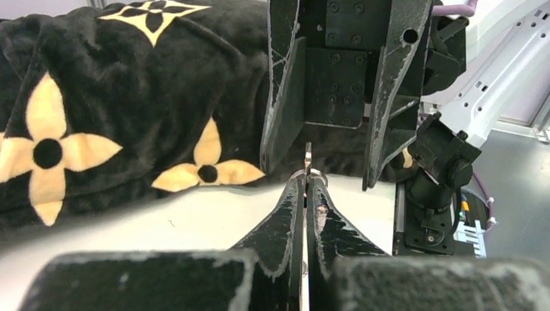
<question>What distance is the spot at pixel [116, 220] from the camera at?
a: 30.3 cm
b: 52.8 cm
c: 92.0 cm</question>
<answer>b</answer>
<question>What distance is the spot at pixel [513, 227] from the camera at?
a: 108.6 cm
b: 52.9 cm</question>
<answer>b</answer>
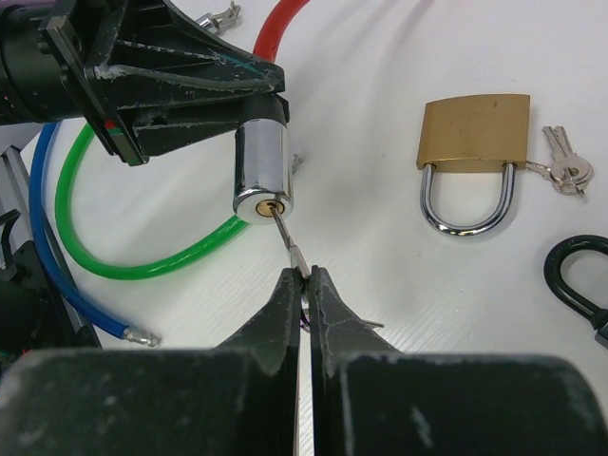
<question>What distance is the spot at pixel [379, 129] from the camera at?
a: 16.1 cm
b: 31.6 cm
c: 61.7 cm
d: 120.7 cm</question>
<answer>b</answer>
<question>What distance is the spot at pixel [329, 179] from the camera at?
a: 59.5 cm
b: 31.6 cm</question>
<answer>b</answer>
